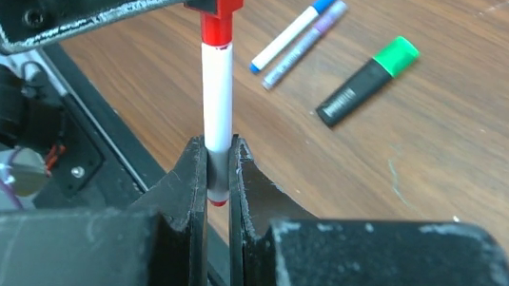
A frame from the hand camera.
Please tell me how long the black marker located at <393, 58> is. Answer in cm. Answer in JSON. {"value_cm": 10.5}
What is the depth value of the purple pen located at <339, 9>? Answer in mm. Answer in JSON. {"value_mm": 386}
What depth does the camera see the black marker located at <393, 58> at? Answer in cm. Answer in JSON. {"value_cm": 34.2}
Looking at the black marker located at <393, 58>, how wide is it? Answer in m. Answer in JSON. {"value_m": 0.025}
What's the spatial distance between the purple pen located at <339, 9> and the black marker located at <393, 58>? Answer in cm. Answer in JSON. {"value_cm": 8.0}
